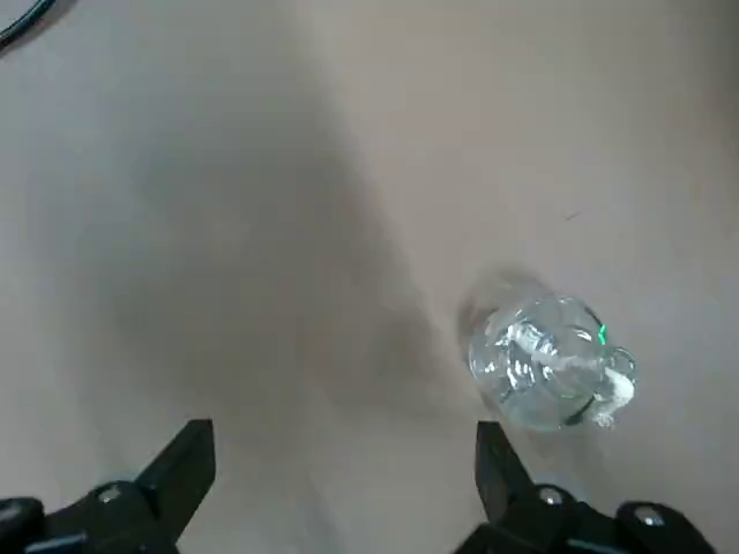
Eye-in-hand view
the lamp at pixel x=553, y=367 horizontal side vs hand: Right
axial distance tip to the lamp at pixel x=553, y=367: 0.09 meters
